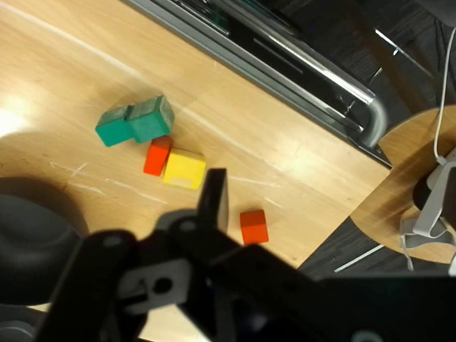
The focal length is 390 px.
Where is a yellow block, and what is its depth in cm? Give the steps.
Pixel: (184, 171)
Opposite edges: (181, 186), (189, 151)
Size in pixels = √((189 - 181)² + (186 - 151)²) = 36 px
True size ≈ 3.9 cm
Depth = focal length × true size / size in pixels = 390 × 3.9 / 36 = 42.2 cm
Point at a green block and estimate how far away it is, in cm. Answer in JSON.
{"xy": [113, 129], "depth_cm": 39.1}
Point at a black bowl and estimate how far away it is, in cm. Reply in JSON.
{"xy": [7, 227], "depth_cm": 47.9}
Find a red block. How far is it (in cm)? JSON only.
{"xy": [161, 144], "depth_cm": 42.7}
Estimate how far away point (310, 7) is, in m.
1.249
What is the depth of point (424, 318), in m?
0.082
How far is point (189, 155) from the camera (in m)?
0.437
